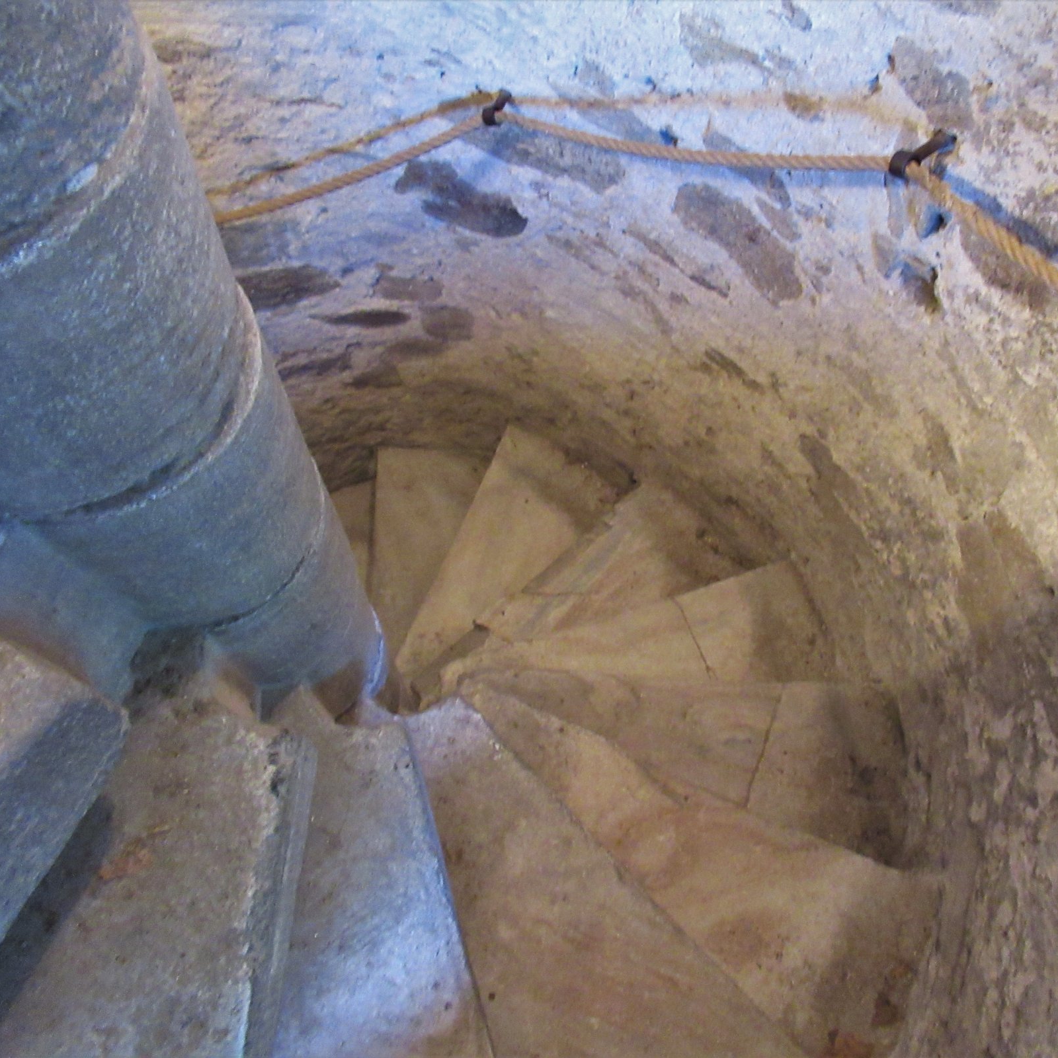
<question>The stone step @ (740, 745) — depth? Tell me briefly.</question>
<answer>Depth: 1.99 m.</answer>
<question>Estimate, in the real 3D scene, the distance from the stone step @ (740, 745) to the wedge-shaped stone tread @ (682, 638). Tell me briefly.</question>
<answer>Best guess: 0.29 m.</answer>
<question>Give me the range from the camera to the wedge-shaped stone tread @ (682, 638). Answer in a sentence.</question>
<answer>It's 2.21 m away.</answer>
